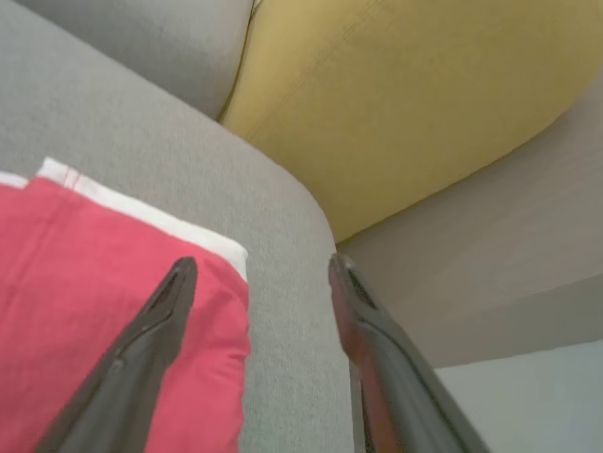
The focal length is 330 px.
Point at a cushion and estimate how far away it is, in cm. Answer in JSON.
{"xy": [396, 73], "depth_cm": 33.9}
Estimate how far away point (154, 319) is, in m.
0.082
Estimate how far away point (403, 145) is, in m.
0.408
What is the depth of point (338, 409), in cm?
26.5
